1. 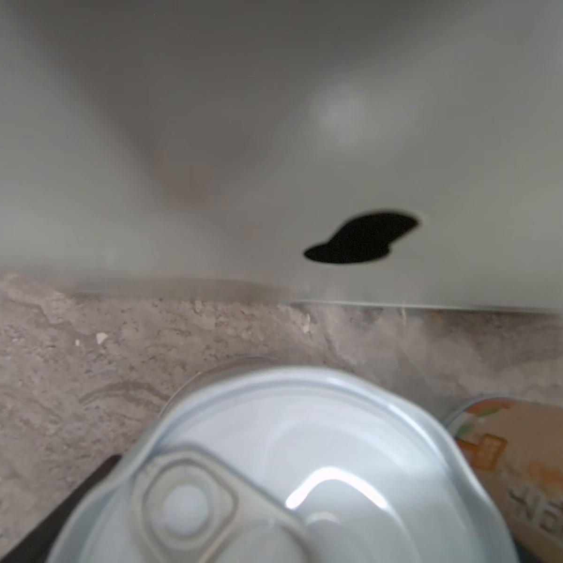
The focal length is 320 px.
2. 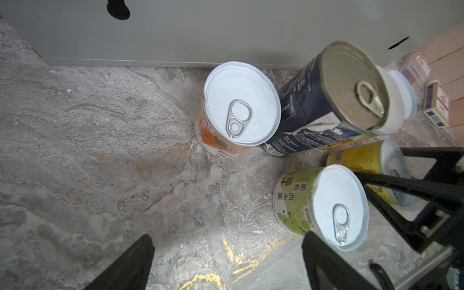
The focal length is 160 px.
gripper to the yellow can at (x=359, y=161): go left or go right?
Right, that's it.

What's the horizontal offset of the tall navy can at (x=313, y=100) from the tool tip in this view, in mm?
69mm right.

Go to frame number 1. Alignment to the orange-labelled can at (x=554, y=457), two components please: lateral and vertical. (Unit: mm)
The offset is 71mm right and 20mm up.

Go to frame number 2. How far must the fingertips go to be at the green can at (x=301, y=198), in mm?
About 96mm straight-line.

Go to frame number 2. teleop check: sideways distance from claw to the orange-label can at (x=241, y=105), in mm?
Roughly 14mm right for the orange-label can at (x=241, y=105).

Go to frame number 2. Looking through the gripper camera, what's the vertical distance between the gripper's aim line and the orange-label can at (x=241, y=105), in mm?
Offset is 55mm up.

